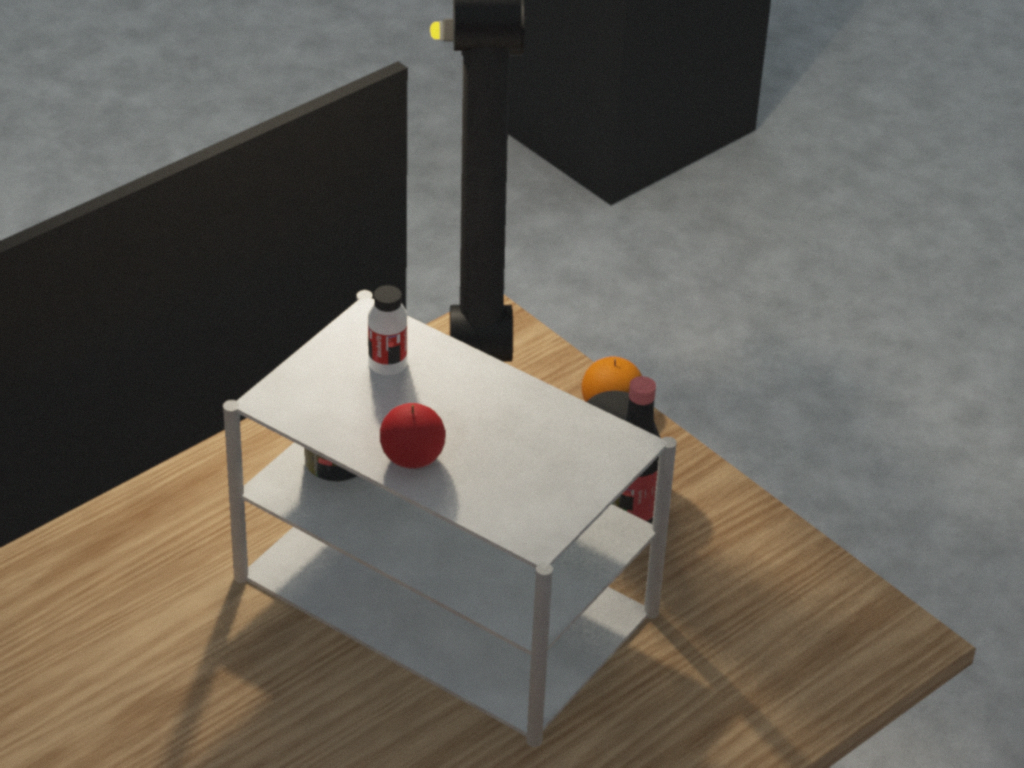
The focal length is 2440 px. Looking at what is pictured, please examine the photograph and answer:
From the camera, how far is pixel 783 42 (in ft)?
15.906

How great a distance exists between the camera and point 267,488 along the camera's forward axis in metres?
2.763

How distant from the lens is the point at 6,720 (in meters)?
2.674

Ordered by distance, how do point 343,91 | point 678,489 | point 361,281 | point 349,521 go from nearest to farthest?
point 349,521 → point 678,489 → point 343,91 → point 361,281

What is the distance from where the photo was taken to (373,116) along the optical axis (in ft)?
10.584

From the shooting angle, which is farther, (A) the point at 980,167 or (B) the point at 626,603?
(A) the point at 980,167

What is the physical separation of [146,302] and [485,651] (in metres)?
0.694

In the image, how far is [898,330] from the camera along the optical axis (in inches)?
164.90

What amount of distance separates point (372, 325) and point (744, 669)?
1.887 feet

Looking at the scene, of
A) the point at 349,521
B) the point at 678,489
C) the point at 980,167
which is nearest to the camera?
the point at 349,521

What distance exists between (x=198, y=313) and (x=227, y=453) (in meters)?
0.525

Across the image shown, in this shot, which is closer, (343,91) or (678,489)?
(678,489)

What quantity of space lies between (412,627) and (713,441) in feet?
4.155

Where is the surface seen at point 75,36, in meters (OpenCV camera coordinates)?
(-0.854, -0.680, 4.782)

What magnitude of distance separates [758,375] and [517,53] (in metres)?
1.262

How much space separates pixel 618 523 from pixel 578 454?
144 millimetres

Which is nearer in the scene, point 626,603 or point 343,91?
point 626,603

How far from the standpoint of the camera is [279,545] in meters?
2.880

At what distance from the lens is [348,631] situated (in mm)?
2781

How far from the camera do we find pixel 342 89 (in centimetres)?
317.8

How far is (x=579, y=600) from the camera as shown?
104.25 inches

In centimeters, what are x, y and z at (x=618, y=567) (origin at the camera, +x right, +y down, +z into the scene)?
(11.7, 20.2, 268.7)

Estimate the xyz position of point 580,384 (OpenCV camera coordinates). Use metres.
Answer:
(0.088, 0.001, 3.123)
